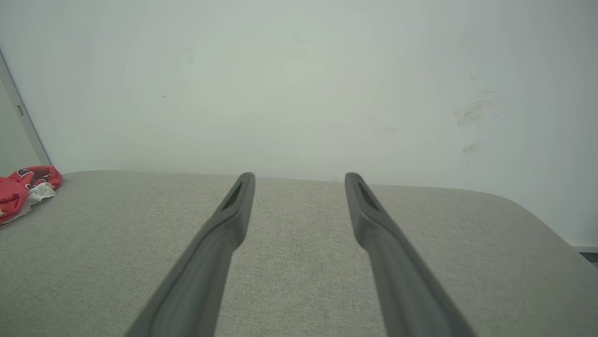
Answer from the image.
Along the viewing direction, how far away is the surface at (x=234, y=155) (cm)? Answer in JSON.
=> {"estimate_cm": 71.1}
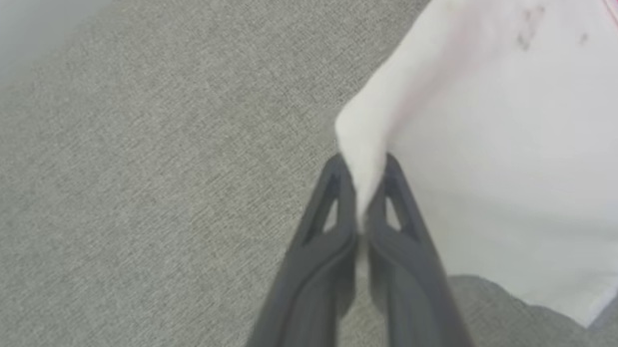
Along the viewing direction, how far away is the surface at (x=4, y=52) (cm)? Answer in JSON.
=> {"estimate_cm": 46.9}
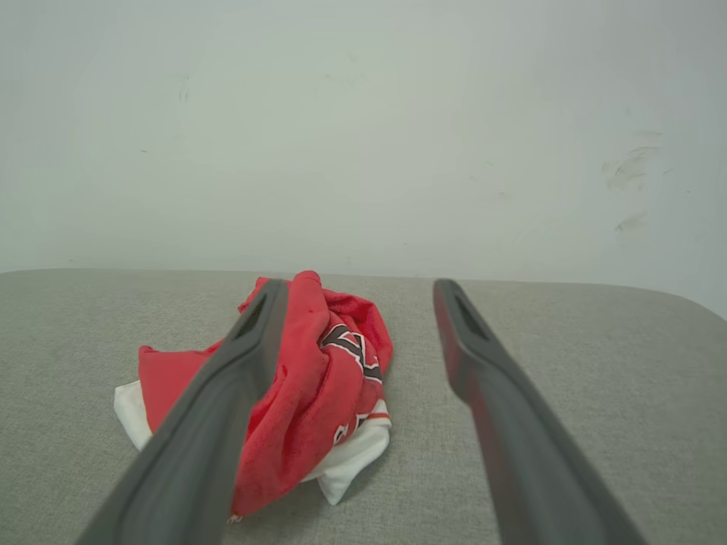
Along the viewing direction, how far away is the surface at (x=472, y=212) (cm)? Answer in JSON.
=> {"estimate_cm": 64.5}
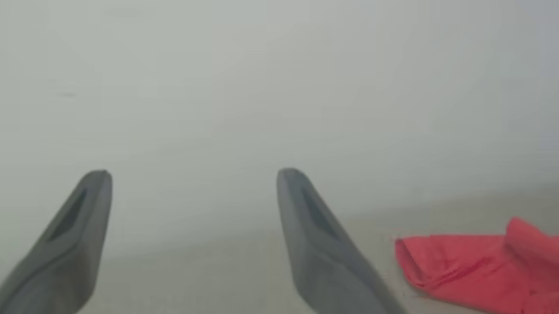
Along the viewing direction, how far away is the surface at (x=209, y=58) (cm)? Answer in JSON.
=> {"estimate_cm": 56.3}
